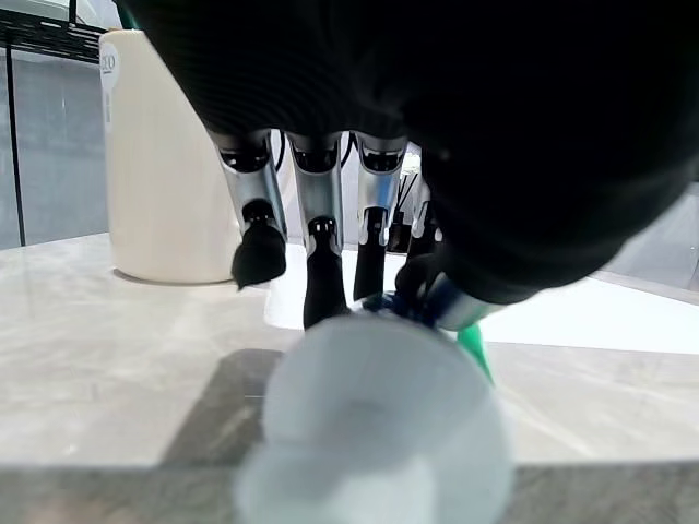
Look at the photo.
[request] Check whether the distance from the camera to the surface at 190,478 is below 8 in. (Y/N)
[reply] Y
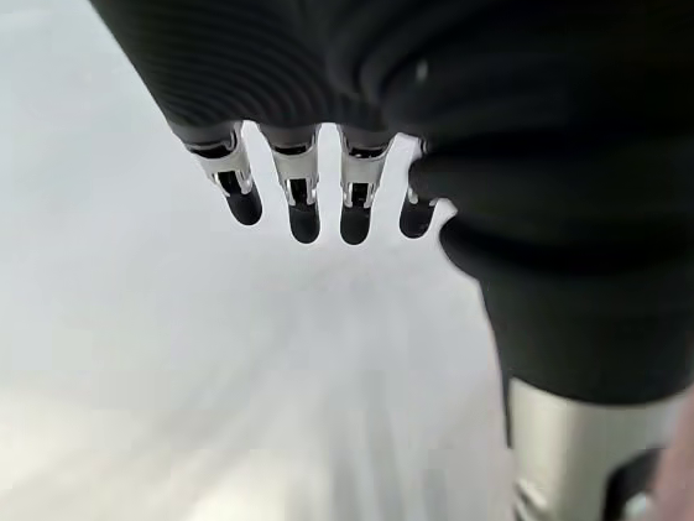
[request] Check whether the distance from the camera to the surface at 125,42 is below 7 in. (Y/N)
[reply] Y
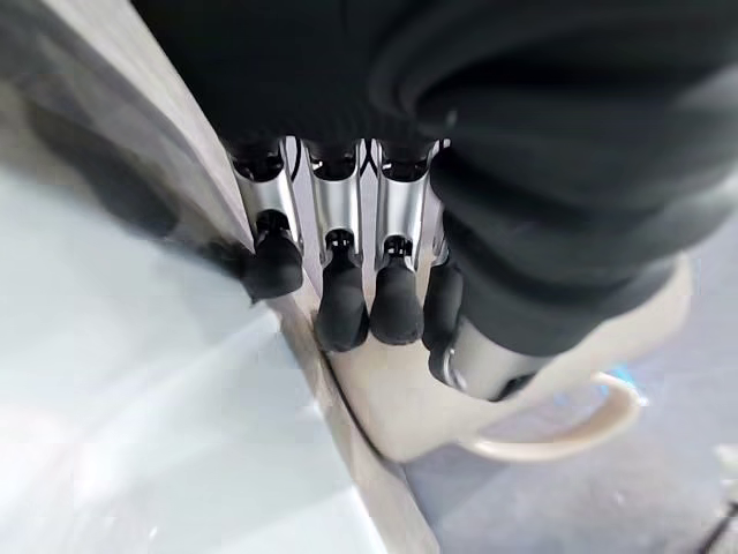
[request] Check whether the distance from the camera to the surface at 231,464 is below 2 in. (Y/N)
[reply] N
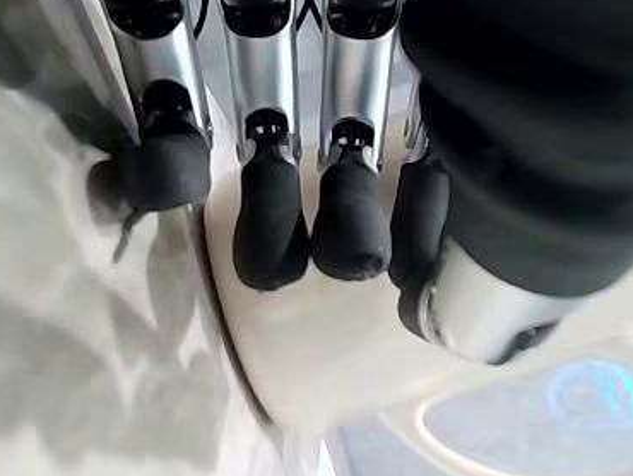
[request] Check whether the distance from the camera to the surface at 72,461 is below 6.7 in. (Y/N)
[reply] Y
